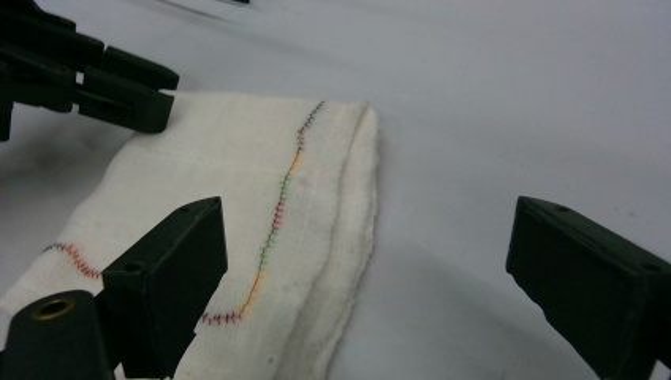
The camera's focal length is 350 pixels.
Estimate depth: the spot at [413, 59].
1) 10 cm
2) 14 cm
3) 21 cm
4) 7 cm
3)
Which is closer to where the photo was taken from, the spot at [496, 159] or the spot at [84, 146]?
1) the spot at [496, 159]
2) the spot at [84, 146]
1)
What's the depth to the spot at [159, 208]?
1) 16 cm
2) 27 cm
1)
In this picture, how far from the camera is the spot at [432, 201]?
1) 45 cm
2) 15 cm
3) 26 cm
2)
